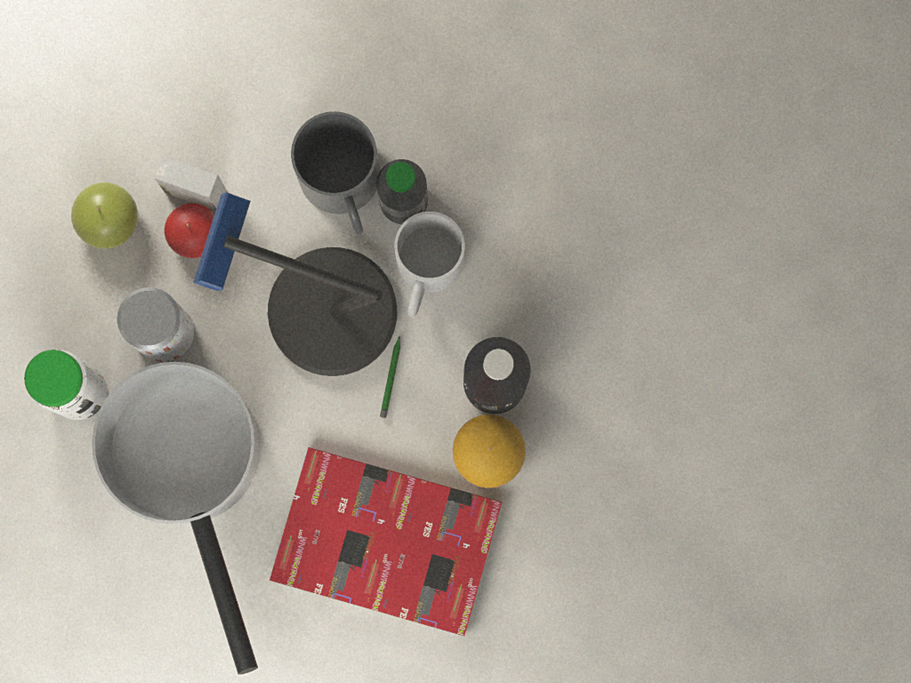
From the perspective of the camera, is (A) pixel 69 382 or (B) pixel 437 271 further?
(B) pixel 437 271

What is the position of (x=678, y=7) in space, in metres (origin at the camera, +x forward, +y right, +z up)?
(2.276, 0.250, 0.375)

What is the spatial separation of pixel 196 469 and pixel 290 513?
0.383 ft

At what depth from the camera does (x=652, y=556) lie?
220.2cm

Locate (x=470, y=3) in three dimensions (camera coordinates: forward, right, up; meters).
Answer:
(2.276, 0.016, 0.380)

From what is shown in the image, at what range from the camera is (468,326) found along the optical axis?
87.88 inches

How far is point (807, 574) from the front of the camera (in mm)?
2200

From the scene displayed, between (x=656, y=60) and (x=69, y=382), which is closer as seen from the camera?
(x=69, y=382)

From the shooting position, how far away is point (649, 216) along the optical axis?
224.7 centimetres

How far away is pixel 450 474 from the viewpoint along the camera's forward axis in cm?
221.3

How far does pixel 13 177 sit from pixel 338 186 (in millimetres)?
361

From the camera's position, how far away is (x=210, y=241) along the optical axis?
6.295 feet

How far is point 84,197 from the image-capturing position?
86.12 inches

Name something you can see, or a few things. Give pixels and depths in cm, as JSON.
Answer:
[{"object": "can", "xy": [155, 325], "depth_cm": 210.9}, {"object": "pen", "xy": [391, 379], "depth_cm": 221.7}]

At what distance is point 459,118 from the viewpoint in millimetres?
2260

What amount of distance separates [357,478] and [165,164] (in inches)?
15.55

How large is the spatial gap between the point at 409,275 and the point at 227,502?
0.308 meters

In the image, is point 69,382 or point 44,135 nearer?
point 69,382
